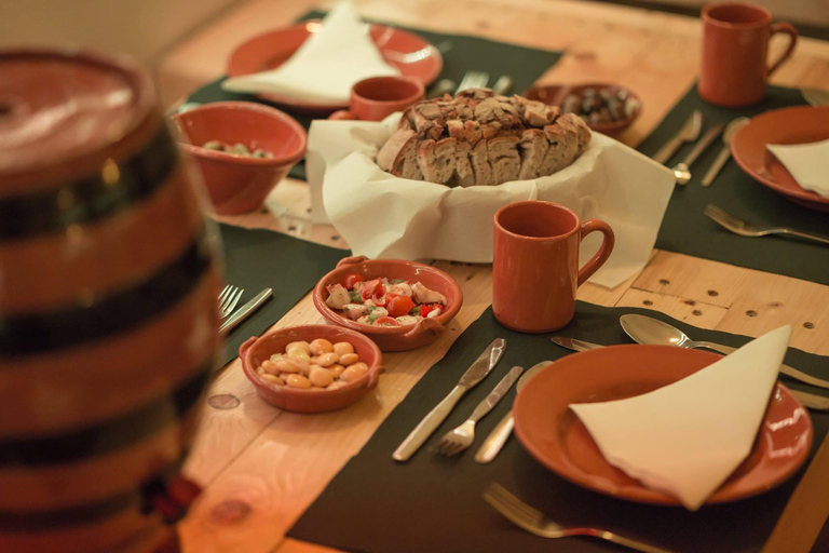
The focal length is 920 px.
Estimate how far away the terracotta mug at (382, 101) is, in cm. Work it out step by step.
Edge pixels: (328, 118), (424, 87)
Real size across the line of sight ≈ 15.1 cm
Apparent size = √((424 - 328)² + (118 - 87)²) = 101 px
Distance = focal length × real size / apparent size = 920 × 15.1 / 101 = 137.5 cm
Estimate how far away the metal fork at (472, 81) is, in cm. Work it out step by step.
Edge pixels: (454, 94), (489, 74)
Real size across the line of sight ≈ 6.9 cm
Apparent size = √((489 - 454)² + (94 - 74)²) = 40 px
Distance = focal length × real size / apparent size = 920 × 6.9 / 40 = 158.7 cm
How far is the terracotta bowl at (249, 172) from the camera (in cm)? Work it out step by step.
Edge pixels: (178, 136), (307, 136)
Real size across the line of sight ≈ 18.4 cm
Apparent size = 307 - 178 = 129 px
Distance = focal length × real size / apparent size = 920 × 18.4 / 129 = 131.2 cm
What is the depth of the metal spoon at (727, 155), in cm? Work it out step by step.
Edge pixels: (741, 116), (704, 186)
Real size across the line of sight ≈ 12.1 cm
Apparent size = √((741 - 704)² + (186 - 116)²) = 79 px
Distance = focal length × real size / apparent size = 920 × 12.1 / 79 = 140.9 cm
